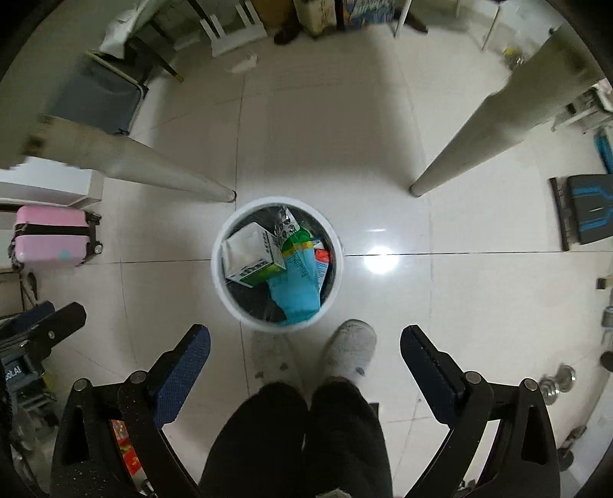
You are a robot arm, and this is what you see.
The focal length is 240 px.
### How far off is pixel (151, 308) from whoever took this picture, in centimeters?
73.9

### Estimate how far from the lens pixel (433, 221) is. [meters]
0.583

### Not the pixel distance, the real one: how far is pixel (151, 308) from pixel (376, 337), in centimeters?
78.3

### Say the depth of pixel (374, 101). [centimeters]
59.1

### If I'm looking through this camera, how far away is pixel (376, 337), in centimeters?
61.0

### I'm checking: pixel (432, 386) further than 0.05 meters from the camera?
Yes

